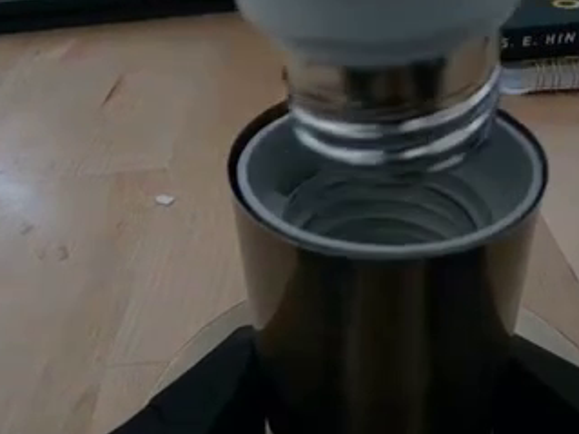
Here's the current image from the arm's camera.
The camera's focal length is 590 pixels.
1. Report the depth difference of the spot at pixel (93, 111) with respect to the spot at pixel (396, 166). I need it in inches.
Subtracting the depth of the spot at pixel (396, 166) from that of the spot at pixel (93, 111) gives 8.5 inches.
2. Estimate the camera's range to the spot at pixel (169, 295). I need it in inches.
The distance between the camera and the spot at pixel (169, 295) comes out to 6.8 inches.
3. Is the spot at pixel (126, 11) farther from the camera than the spot at pixel (71, 227)?
Yes
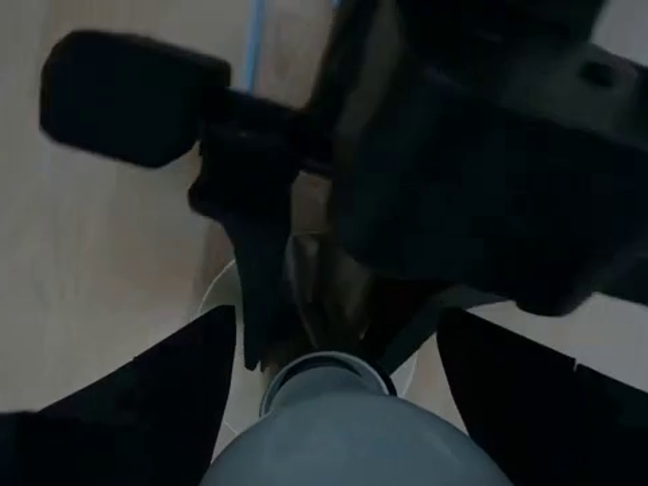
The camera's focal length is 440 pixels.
4. Estimate the camera's range to the spot at pixel (548, 104). I need it in inches.
The distance between the camera and the spot at pixel (548, 104) comes out to 2.5 inches.
5. Is the spot at pixel (486, 204) farther from the camera than the spot at pixel (239, 57)?
No
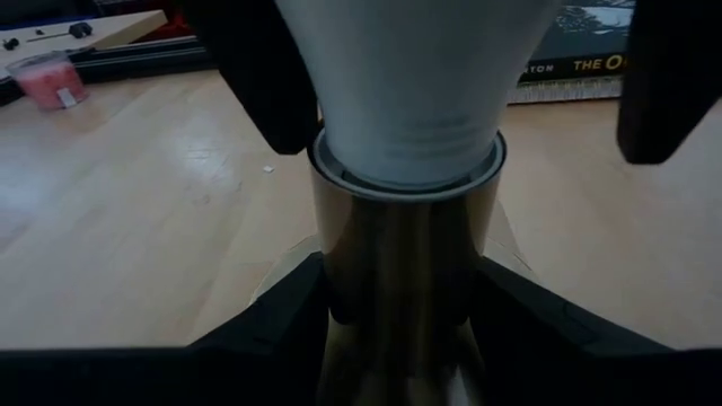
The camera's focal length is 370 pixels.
6. Estimate the camera's range to the spot at pixel (234, 197). I need it in inches.
The distance between the camera and the spot at pixel (234, 197) comes out to 8.0 inches.
7. Is the spot at pixel (602, 179) farther from the camera than the spot at pixel (641, 255)?
Yes
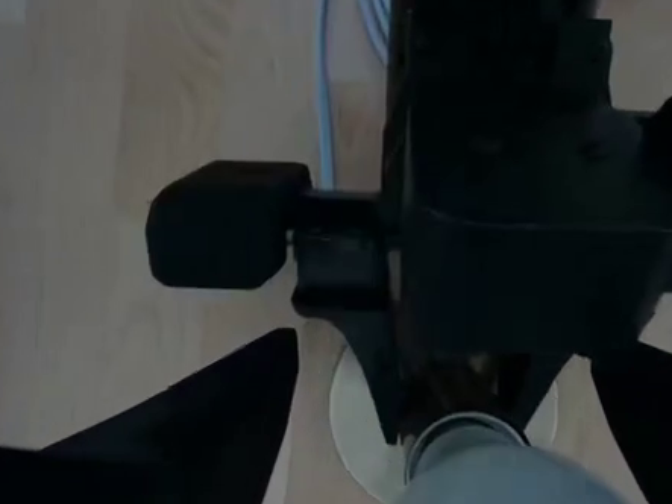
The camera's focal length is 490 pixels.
8. Estimate the camera's range to the spot at pixel (96, 342). I need it in inches.
The distance between the camera and the spot at pixel (96, 342) comes out to 9.3 inches.
9. Is the spot at pixel (157, 210) farther from the camera than the spot at pixel (602, 346)?
Yes
